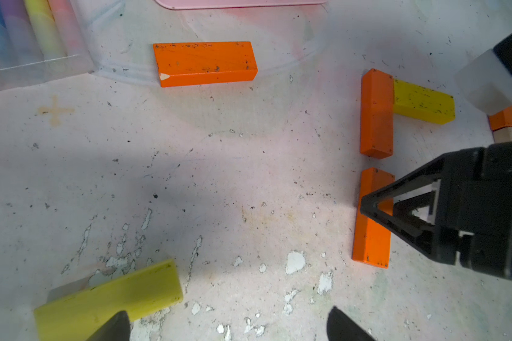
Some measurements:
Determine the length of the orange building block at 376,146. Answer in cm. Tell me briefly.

About 9.0 centimetres.

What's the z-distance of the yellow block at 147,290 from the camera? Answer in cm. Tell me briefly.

Around 14.3 centimetres.

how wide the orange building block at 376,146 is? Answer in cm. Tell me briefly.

Approximately 3.2 centimetres.

